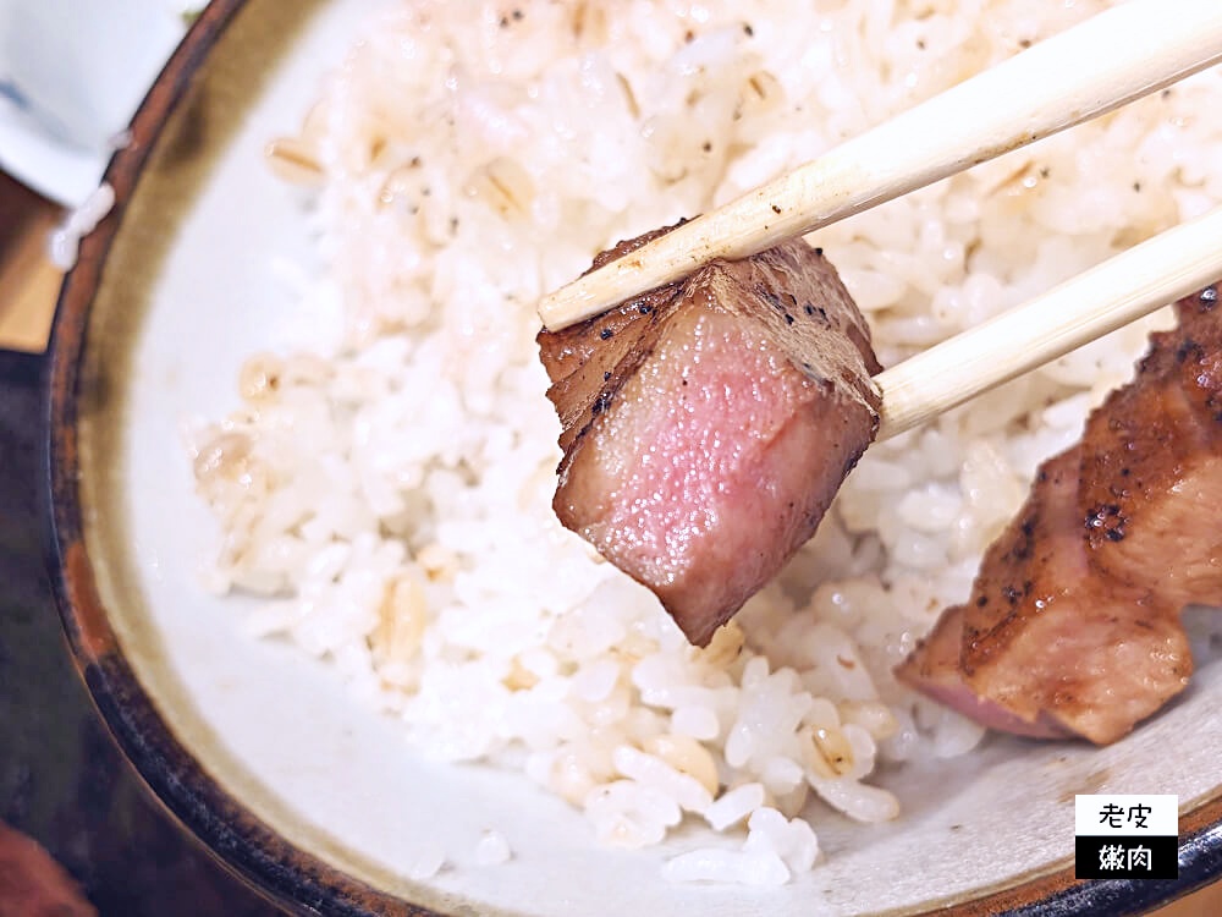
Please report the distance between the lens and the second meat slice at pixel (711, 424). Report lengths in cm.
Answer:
14.6
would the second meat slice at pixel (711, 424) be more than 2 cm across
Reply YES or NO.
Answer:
YES
